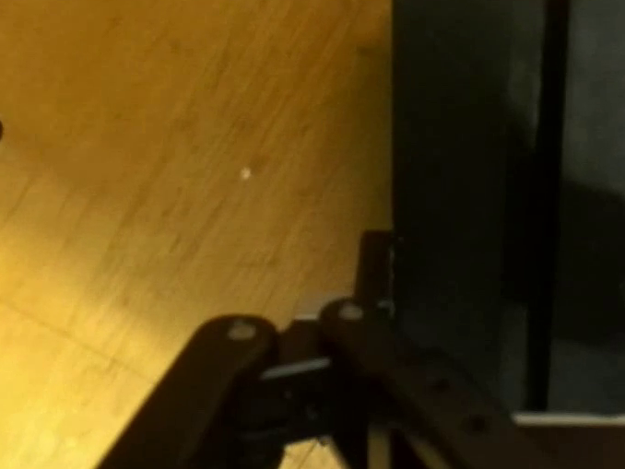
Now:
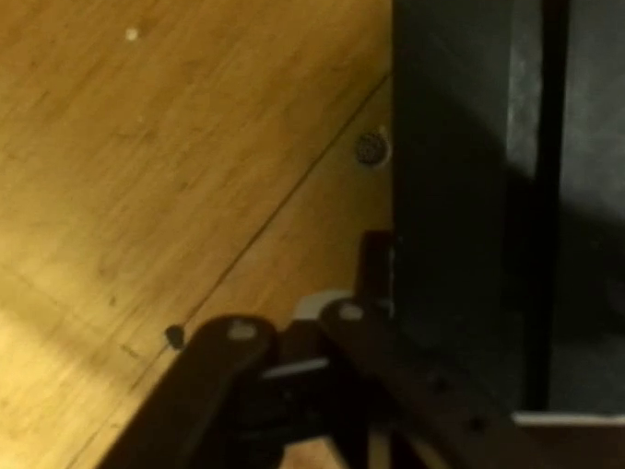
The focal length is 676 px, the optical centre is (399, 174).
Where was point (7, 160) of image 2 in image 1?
[155, 299]
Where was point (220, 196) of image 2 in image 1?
hidden
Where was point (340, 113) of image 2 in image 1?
hidden
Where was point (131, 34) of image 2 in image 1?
[245, 174]
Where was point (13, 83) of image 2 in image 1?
[150, 232]
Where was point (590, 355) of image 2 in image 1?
moved
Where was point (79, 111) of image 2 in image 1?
[209, 248]
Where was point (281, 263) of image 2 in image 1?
hidden
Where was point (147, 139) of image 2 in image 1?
[271, 265]
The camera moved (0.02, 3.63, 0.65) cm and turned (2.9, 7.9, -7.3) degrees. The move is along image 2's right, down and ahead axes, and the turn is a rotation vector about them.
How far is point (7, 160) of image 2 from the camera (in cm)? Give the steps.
Same point in image 1: (155, 299)
Lens distortion: small
Without the rotation = (155, 299) rotated by (-2.9, -7.9, 7.3) degrees = (23, 303)
Shift in y = 303 - 160 = 143 px
Pixels from centre = 303 - 174 = 129 px
Depth = (focal length * move down - pixels from centre * move ahead) / shift = (676 * 3.63 - 129 * 0.65) / 143 = (2453.88 - 83.85) / 143 = 2370.03 / 143 = 16.6 cm
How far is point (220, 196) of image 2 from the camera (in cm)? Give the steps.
Same point in image 1: hidden, so can't triangulate
Estimated depth ~ 17.2 cm
